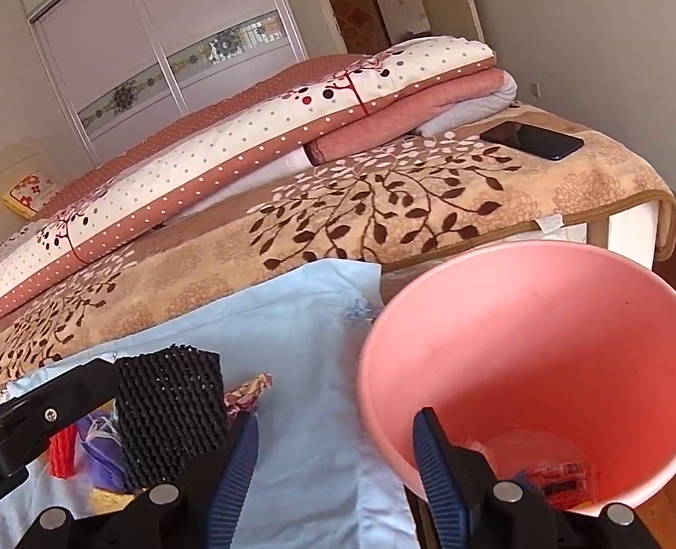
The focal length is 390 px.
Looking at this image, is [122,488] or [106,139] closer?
[122,488]

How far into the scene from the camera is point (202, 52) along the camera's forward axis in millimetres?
2196

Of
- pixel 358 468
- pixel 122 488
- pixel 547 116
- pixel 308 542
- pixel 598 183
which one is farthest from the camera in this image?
pixel 547 116

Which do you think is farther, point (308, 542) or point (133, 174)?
point (133, 174)

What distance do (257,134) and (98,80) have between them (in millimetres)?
2561

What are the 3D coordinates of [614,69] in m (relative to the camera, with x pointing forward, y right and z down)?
(1.107, 1.070, -0.845)

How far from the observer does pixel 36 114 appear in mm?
1906

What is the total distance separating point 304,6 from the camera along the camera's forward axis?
93.49 inches

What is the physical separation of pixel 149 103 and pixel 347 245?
2607mm

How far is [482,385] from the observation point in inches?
13.61

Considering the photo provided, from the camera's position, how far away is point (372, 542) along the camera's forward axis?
0.540 feet

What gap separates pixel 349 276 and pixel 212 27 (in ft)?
8.269

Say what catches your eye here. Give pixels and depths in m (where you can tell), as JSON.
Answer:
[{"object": "black foam net", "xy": [169, 411]}, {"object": "pink bin", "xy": [540, 360], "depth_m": 0.323}, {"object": "light blue cloth", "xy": [303, 462], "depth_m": 0.229}]

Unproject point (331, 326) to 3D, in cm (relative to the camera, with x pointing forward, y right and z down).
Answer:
(32.6, -0.5, 4.3)

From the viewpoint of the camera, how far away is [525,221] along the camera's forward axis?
1.341 ft

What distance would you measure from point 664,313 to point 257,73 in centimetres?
261.6

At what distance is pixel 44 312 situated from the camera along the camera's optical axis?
2.022 ft

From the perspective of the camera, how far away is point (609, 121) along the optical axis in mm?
1289
